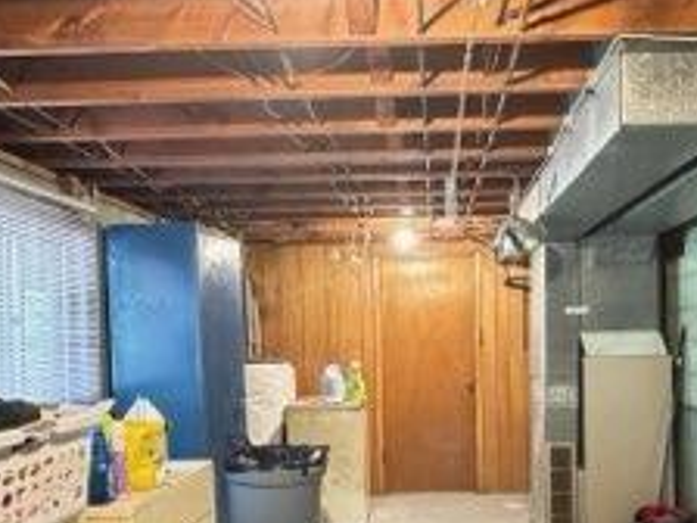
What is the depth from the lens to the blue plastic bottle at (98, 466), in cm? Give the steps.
Edges: (98, 427), (100, 504)
True size across the line of sight ~ 22.5 cm
Size in pixels = sqrt((100 - 98)**2 + (504 - 427)**2) = 77 px
Focal length ~ 750 px
Depth = focal length * true size / size in pixels = 750 * 22.5 / 77 = 219.2 cm
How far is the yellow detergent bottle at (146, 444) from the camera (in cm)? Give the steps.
Edges: (140, 396), (149, 490)
True size across the line of sight ~ 30.3 cm
Size in pixels = sqrt((149 - 140)**2 + (490 - 396)**2) = 94 px
Depth = focal length * true size / size in pixels = 750 * 30.3 / 94 = 241.8 cm
